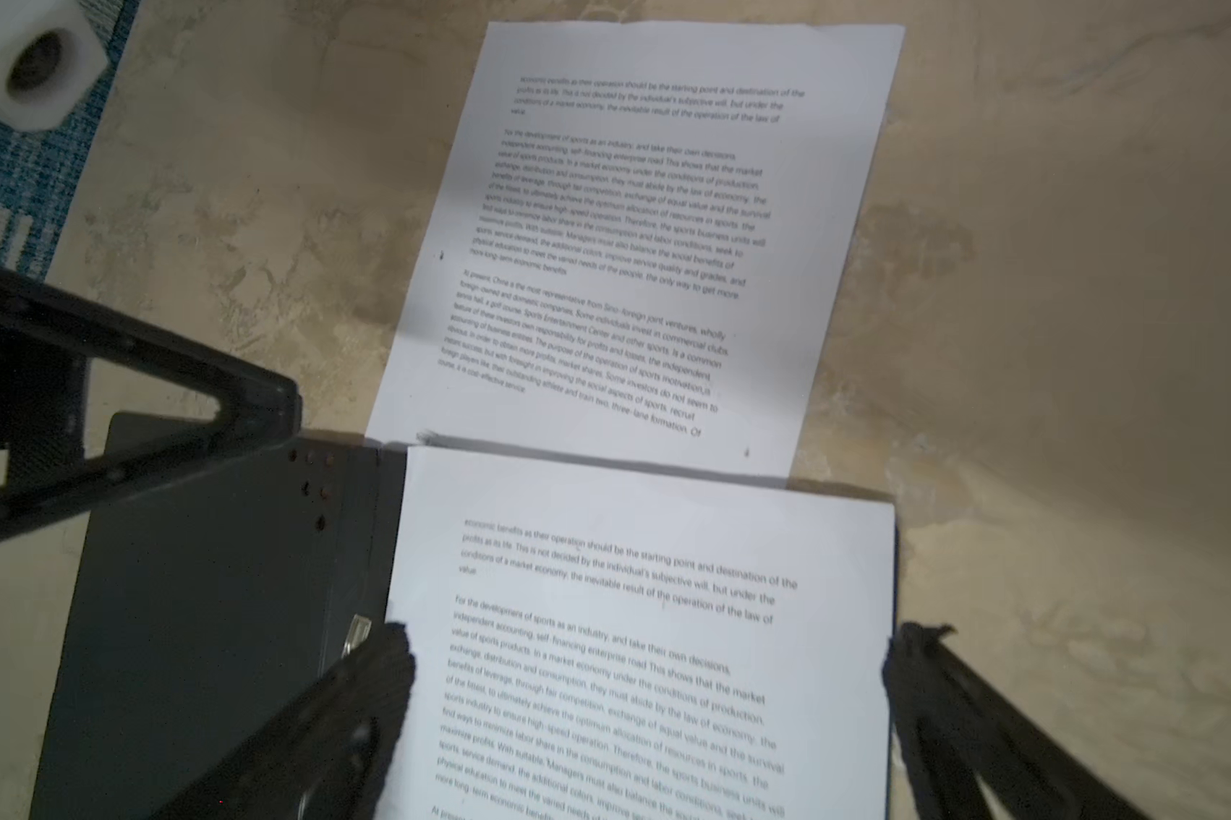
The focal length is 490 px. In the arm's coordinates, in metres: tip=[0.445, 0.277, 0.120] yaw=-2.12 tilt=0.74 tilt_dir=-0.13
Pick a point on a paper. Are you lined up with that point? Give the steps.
Paper: pixel (626, 275)
Spot straight below the gripper: (736, 575)
Gap right in the picture ≈ -0.044 m
Gap up in the picture ≈ 0.120 m
Picture right, in the arm's axes = (cos(yaw), sin(yaw)) = (cos(-2.12), sin(-2.12)) = (-0.522, -0.853)
Picture up, in the arm's axes = (-sin(yaw), cos(yaw)) = (0.853, -0.522)
Move = gap right × picture right + gap up × picture up = -0.044 × (-0.522, -0.853) + 0.120 × (0.853, -0.522) = (0.125, -0.025) m
Goal = tip + move = (0.445, 0.277) + (0.125, -0.025) = (0.570, 0.252) m
Length of the move = √(0.125² + (-0.025)²) = 0.127 m
Lined up (within 0.02 m)? 0.127 ≥ 0.02, so no
